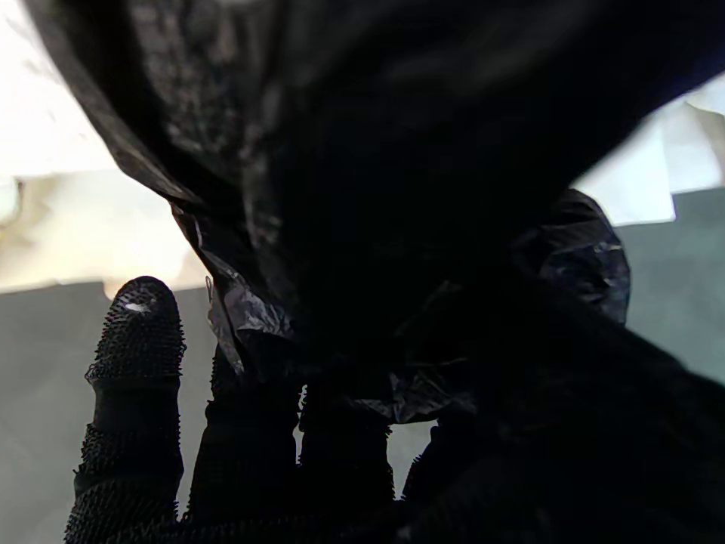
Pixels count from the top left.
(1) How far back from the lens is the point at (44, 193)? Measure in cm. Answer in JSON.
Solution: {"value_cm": 38.6}
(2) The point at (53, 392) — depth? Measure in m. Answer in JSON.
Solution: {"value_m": 0.371}
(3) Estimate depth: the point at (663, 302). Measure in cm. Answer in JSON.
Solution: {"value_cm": 61.7}
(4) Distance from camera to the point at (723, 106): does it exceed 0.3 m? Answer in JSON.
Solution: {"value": true}
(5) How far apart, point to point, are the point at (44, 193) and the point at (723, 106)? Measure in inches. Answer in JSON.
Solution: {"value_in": 35.9}
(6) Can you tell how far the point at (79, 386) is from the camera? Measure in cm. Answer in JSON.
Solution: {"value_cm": 38.0}
